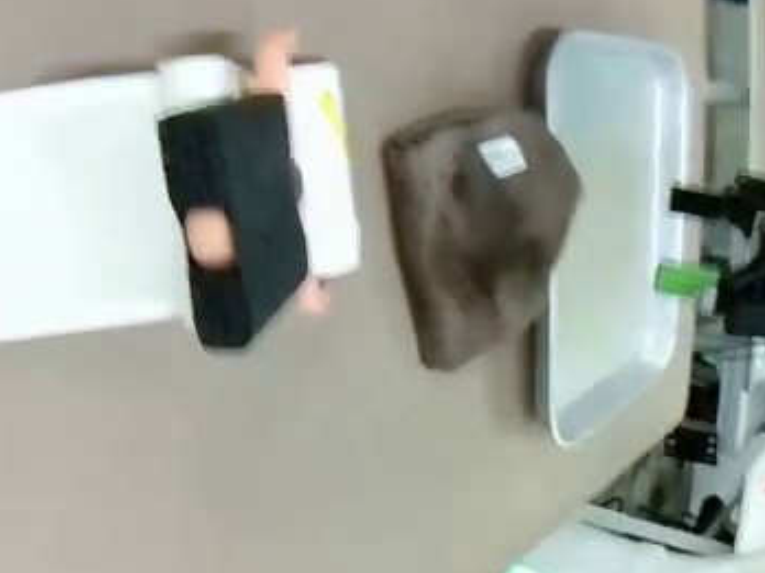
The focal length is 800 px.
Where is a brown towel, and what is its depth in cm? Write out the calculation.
Location: (482, 183)
Edge pixels: (470, 111), (508, 334)
Span in pixels = √((508 − 470)² + (334 − 111)²) = 226 px
Real span ≈ 16.0 cm
Distance from the camera = focal length × real span / span in pixels = 800 × 16.0 / 226 = 56.6 cm
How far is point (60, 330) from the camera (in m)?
0.317
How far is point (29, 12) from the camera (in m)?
0.293
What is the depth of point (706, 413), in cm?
200.2
